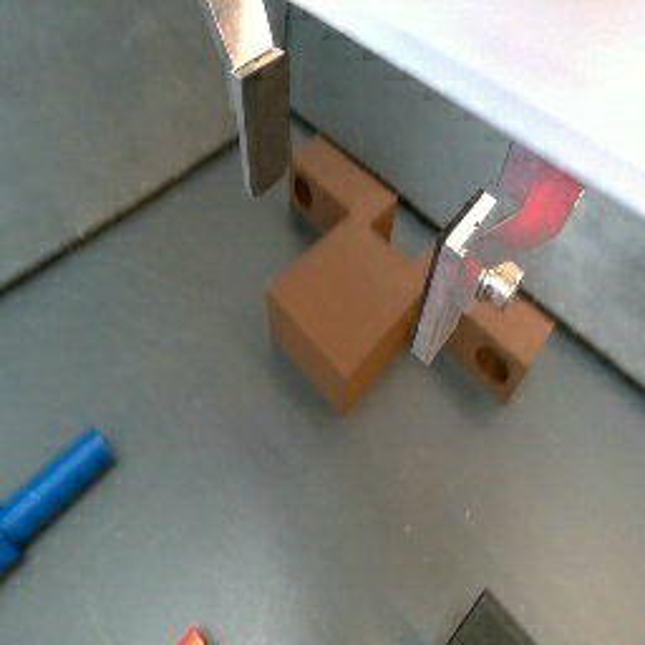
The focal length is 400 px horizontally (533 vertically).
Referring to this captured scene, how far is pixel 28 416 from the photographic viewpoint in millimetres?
207

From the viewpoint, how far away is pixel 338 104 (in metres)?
0.321

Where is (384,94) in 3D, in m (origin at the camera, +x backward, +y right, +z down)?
(-0.302, 0.053, -0.133)

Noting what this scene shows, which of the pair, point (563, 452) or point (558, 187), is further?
point (563, 452)

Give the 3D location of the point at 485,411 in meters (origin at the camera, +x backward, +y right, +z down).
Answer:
(-0.217, 0.094, 0.036)

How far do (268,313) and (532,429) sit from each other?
15.8 centimetres

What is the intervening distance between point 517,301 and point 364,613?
5.72 inches

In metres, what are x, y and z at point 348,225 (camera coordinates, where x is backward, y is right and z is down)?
(-0.240, 0.021, -0.046)

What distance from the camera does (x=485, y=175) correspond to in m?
0.265

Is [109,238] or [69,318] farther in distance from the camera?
[109,238]

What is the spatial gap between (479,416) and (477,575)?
0.063 meters

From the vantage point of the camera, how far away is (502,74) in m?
0.064

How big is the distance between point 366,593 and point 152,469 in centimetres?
11.2

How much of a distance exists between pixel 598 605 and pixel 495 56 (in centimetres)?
19.3

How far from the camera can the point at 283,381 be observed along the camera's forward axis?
222 millimetres

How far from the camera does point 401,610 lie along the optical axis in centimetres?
17.0

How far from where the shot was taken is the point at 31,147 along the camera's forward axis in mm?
243

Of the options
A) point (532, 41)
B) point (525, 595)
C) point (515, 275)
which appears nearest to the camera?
point (532, 41)

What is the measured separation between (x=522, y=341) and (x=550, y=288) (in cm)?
6.1

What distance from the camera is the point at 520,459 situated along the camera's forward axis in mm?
205

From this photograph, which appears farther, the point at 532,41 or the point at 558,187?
the point at 558,187

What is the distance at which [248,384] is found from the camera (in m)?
0.221

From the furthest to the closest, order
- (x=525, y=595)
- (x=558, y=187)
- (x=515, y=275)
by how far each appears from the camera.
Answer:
(x=525, y=595)
(x=515, y=275)
(x=558, y=187)
